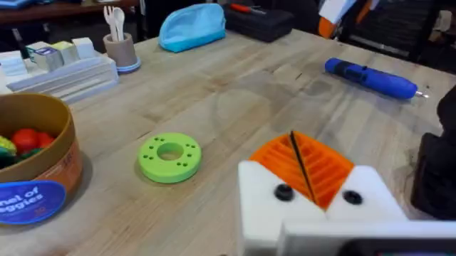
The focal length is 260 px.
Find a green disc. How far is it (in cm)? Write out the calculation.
Pixel: (169, 151)
Opposite edges: (137, 158), (200, 158)
Apparent size = 200 − 137 = 63 px
Physical size ≈ 8.6 cm
Depth = focal length × physical size / apparent size = 260 × 8.6 / 63 = 35.5 cm
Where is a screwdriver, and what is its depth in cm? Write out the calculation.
Pixel: (385, 82)
Opposite edges: (374, 89), (379, 71)
Apparent size = √((379 − 374)² + (89 − 71)²) = 19 px
Physical size ≈ 4.2 cm
Depth = focal length × physical size / apparent size = 260 × 4.2 / 19 = 57.5 cm
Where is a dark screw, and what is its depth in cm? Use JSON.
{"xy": [283, 194], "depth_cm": 11.0}
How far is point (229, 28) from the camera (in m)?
0.85
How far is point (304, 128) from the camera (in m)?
0.47
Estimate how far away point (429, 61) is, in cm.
156.2
